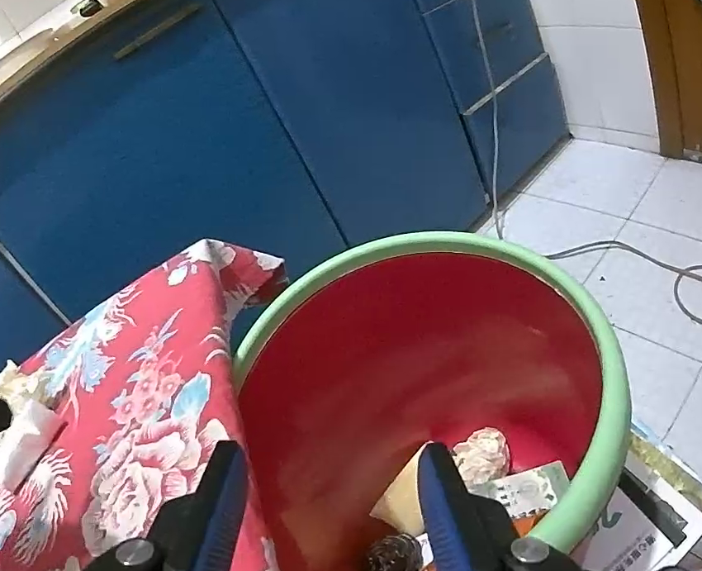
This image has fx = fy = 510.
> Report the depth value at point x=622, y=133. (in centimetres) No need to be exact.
118 centimetres.
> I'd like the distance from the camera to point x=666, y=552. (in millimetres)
319 millimetres.
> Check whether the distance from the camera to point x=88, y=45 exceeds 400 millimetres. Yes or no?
Yes.
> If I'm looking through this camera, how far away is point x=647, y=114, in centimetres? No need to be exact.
108 centimetres.
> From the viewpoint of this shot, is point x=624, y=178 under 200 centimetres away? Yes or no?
Yes.
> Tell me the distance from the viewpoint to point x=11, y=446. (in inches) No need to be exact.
12 inches.
